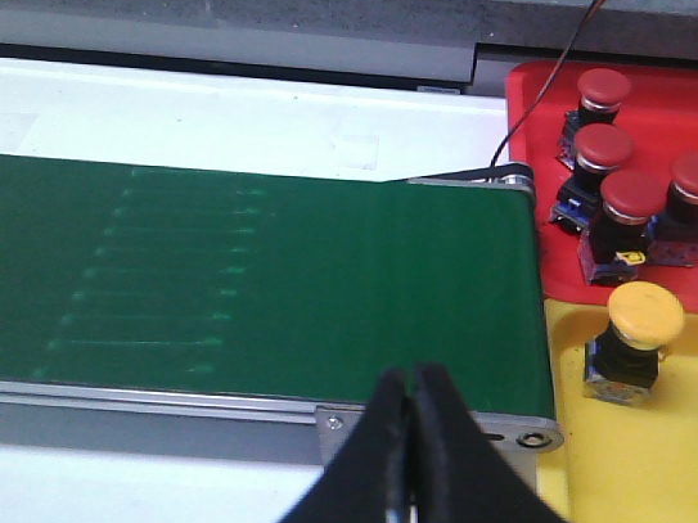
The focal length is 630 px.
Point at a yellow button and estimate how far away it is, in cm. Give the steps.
Position in the image: (647, 315)
Endpoints: (624, 284), (668, 342)
Apparent size = √((668 − 624)² + (342 − 284)²) = 73 px
Physical size ≈ 3.6 cm
Distance from the camera = focal length × physical size ÷ apparent size = 630 × 3.6 ÷ 73 = 31.1 cm
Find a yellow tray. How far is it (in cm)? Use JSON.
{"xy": [638, 477], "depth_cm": 34.5}
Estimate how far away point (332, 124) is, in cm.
53.5
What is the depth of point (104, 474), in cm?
33.2
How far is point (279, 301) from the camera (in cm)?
32.6
